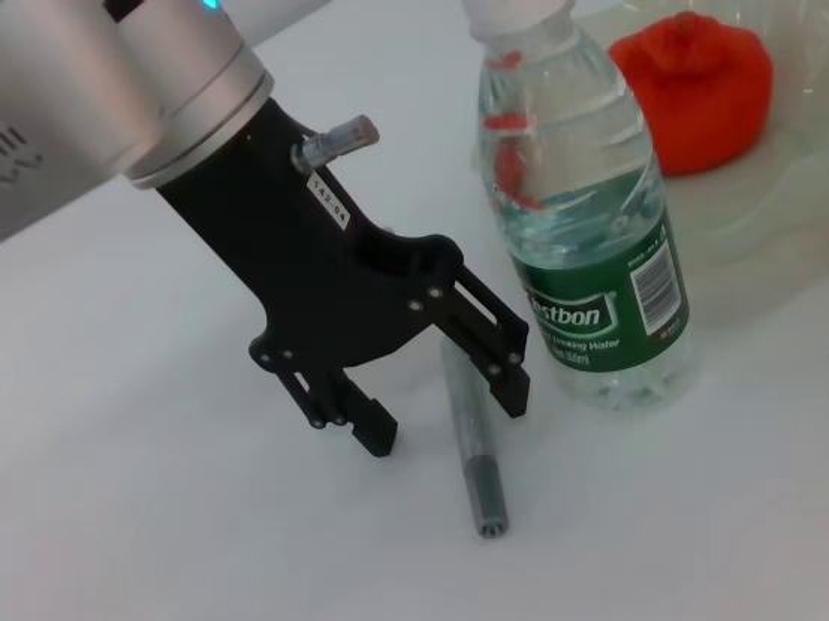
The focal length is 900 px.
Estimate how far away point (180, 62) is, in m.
0.234
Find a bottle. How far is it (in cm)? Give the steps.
Position in the image: (566, 156)
Edge pixels: (497, 219), (659, 173)
Size in pixels = sqrt((659 - 497)^2 + (219 - 173)^2) = 168 px
Actual size: about 5.4 cm
Depth = focal length * actual size / size in pixels = 900 * 5.4 / 168 = 28.9 cm
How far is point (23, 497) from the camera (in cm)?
43.7
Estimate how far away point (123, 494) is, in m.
0.414
